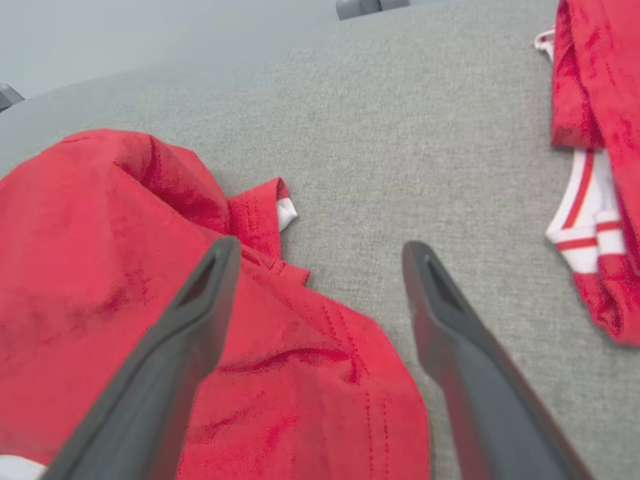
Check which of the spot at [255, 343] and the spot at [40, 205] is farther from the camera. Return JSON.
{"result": "spot at [40, 205]"}

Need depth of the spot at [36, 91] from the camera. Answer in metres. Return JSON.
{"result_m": 1.058}

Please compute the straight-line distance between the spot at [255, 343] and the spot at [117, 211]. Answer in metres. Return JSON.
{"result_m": 0.079}

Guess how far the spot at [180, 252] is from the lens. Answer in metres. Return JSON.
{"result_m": 0.164}

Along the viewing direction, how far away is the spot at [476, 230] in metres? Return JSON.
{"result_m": 0.182}

